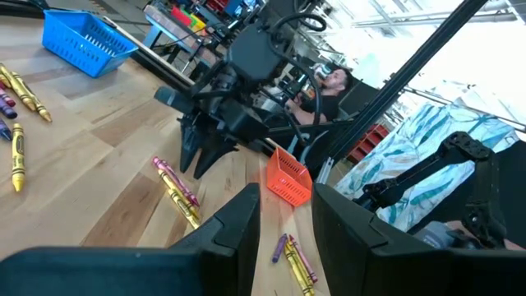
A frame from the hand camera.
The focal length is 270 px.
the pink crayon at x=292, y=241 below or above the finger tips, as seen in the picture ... Below
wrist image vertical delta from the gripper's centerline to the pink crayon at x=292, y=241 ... Down 10.5 inches
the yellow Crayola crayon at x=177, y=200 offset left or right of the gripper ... Left 5.2 inches
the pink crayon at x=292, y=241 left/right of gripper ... Right
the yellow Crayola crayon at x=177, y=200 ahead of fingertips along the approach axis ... 9.0 inches
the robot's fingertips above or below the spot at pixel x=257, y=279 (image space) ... Above
